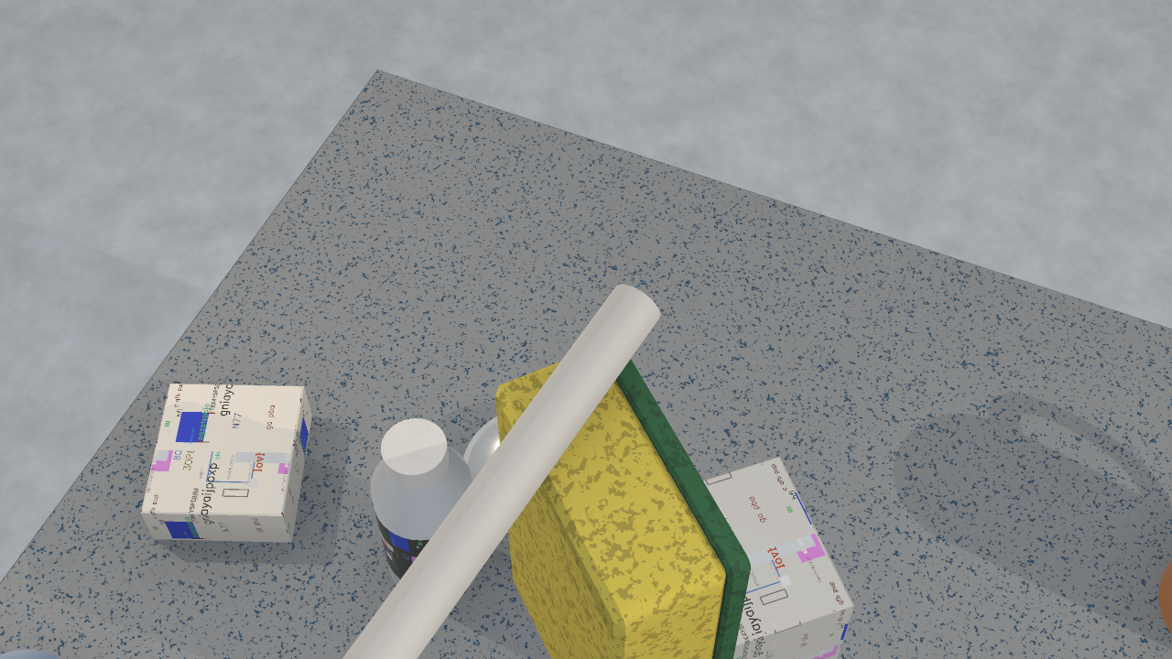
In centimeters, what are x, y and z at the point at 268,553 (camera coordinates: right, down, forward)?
(-16.4, 11.6, 77.9)

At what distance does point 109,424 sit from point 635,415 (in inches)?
66.08

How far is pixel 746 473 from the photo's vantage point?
58.3cm

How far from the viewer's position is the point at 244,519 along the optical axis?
76.2 cm

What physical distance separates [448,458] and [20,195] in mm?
1657

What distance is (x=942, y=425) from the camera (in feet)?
2.695

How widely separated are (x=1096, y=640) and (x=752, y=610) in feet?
0.922

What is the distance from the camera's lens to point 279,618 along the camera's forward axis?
75.8 cm

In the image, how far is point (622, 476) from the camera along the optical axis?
0.359m

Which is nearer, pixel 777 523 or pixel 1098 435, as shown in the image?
pixel 777 523

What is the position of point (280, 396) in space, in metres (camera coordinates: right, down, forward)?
(-0.162, 0.036, 0.799)

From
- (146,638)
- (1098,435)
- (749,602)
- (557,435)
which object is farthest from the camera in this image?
(1098,435)

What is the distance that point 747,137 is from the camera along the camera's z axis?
7.240 ft

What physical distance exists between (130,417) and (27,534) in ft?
3.660

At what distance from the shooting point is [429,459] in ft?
2.233

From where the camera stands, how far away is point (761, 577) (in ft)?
1.831
